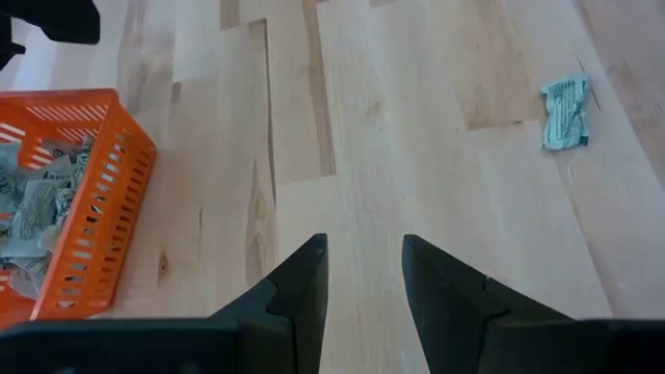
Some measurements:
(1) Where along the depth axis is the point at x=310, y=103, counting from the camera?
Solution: 24.6 centimeters
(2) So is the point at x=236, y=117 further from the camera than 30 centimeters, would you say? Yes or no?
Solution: no
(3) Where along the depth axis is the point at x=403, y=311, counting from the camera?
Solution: 18.7 centimeters
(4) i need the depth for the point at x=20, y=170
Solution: 23.2 centimeters
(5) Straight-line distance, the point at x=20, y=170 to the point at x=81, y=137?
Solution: 4.8 centimeters
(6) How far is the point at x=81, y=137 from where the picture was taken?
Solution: 26.6 centimeters
